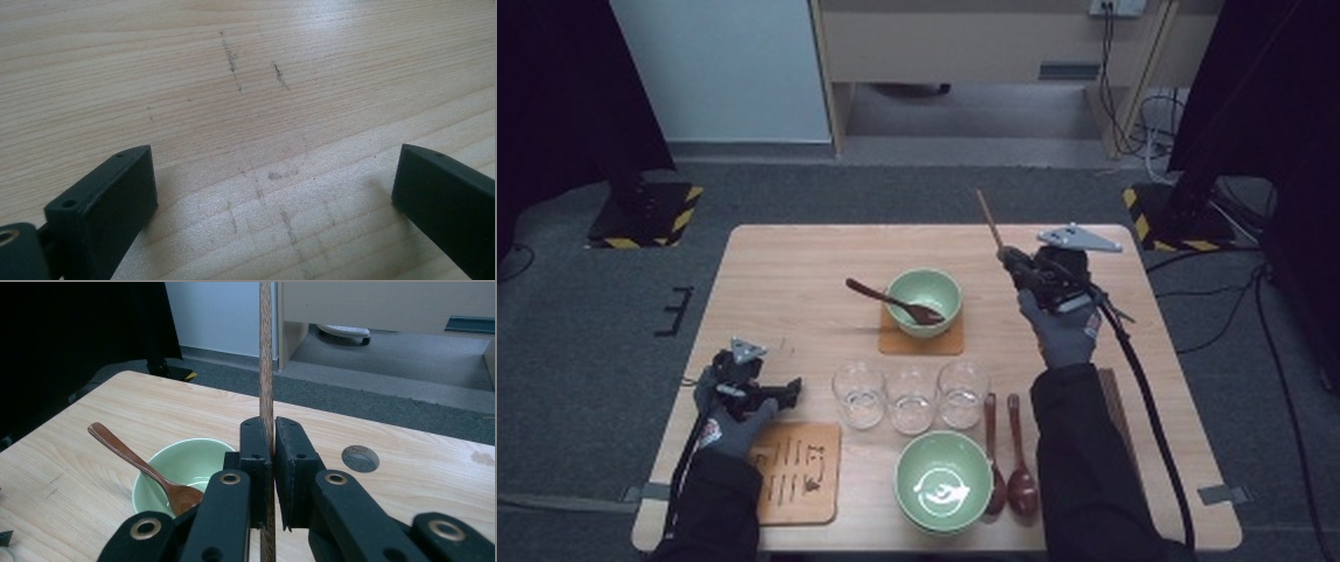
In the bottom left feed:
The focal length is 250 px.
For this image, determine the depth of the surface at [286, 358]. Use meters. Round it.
It's about 1.68 meters away.
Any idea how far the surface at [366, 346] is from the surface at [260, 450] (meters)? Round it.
They're about 1.96 meters apart.
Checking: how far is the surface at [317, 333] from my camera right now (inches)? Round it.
I'd say 79 inches.
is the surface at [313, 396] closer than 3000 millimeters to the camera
Yes
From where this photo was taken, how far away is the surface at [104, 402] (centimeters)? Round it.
Looks like 51 centimeters.
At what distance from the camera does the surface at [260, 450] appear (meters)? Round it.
Estimated at 0.08 meters.
